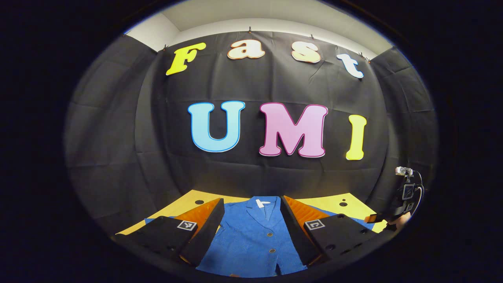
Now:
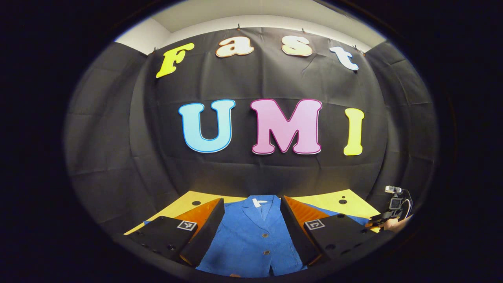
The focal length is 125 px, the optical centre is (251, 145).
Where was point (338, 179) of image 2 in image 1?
[339, 182]
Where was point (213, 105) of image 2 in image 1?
[223, 106]
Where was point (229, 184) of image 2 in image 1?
[233, 185]
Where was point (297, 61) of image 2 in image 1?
[306, 68]
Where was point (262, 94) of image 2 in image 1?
[271, 97]
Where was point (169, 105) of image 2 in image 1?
[179, 103]
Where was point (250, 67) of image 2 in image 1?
[260, 71]
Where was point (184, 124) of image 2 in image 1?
[193, 123]
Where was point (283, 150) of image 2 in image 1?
[289, 152]
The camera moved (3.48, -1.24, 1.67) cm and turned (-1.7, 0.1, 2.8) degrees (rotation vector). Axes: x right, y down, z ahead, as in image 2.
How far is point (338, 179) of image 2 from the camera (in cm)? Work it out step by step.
Same point in image 1: (339, 182)
Lens distortion: too large to triangulate
Depth by eye ≈ 58.7 cm
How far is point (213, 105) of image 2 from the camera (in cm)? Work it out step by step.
Same point in image 1: (223, 106)
Lens distortion: too large to triangulate
Depth by eye ≈ 58.7 cm
